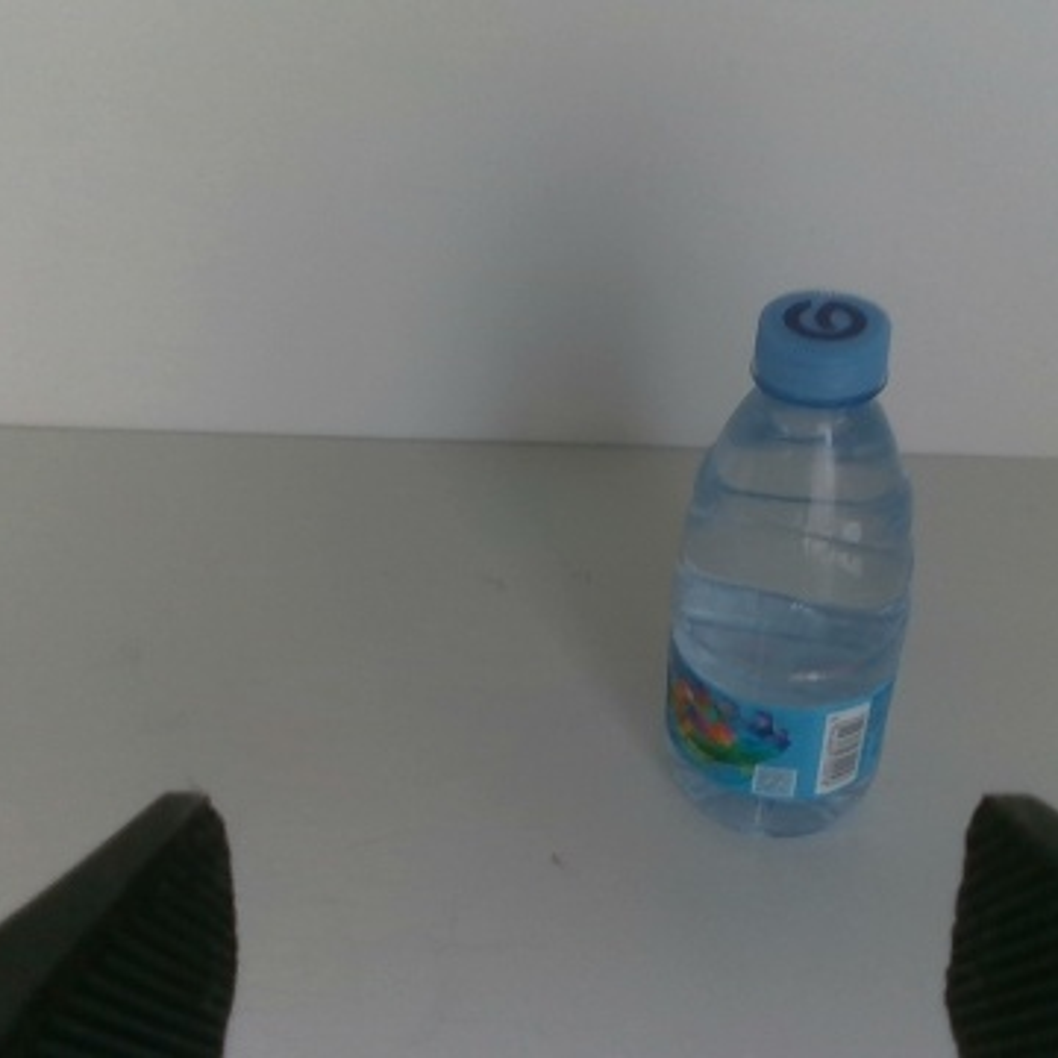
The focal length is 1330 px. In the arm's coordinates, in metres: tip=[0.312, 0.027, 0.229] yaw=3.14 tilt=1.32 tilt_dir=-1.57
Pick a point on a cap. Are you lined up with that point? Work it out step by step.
Cap: at (818, 365)
Where the gripper would land, going straight down: below the image
Gap right in the image ≈ 0.064 m
Gap up in the image ≈ 0.214 m
Image right, in the arm's axes = (cos(yaw), sin(yaw)) = (cos(3.14), sin(3.14)) = (-1.000, 0.002)
Image up, in the arm's axes = (-sin(yaw), cos(yaw)) = (-0.002, -1.000)
Move = gap right × image right + gap up × image up = 0.064 × (-1.000, 0.002) + 0.214 × (-0.002, -1.000) = (-0.064, -0.214) m
Goal = tip + move = (0.312, 0.027) + (-0.064, -0.214) = (0.248, -0.187) m
Length of the move = √((-0.064)² + (-0.214)²) = 0.223 m
Lined up (within 0.02 m)? 0.223 ≥ 0.02, so no
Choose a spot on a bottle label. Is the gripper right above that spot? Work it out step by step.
Bottle label: at (794, 753)
Where the gripper would land, going straight down: below the image
Gap right in the image ≈ 0.067 m
Gap up in the image ≈ 0.192 m
Image right, in the arm's axes = (cos(yaw), sin(yaw)) = (cos(3.14), sin(3.14)) = (-1.000, 0.002)
Image up, in the arm's axes = (-sin(yaw), cos(yaw)) = (-0.002, -1.000)
Move = gap right × image right + gap up × image up = 0.067 × (-1.000, 0.002) + 0.192 × (-0.002, -1.000) = (-0.067, -0.192) m
Goal = tip + move = (0.312, 0.027) + (-0.067, -0.192) = (0.245, -0.165) m
Length of the move = √((-0.067)² + (-0.192)²) = 0.203 m
Lined up (within 0.02 m)? 0.203 ≥ 0.02, so no
